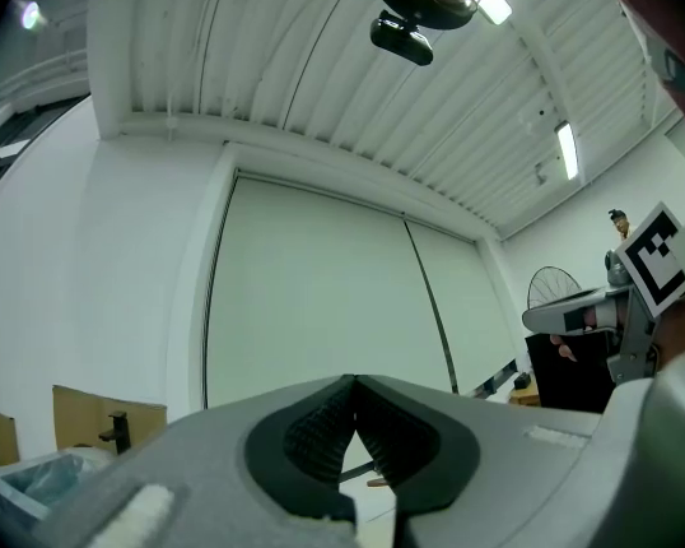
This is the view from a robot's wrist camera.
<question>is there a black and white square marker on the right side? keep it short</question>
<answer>yes, there is</answer>
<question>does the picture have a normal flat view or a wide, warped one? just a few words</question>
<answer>wide, warped fisheye look</answer>
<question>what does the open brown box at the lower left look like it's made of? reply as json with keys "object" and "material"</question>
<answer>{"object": "open brown box", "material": "cardboard"}</answer>
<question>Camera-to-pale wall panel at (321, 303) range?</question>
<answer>about 1.16 m</answer>
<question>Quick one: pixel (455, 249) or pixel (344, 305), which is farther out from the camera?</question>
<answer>pixel (455, 249)</answer>
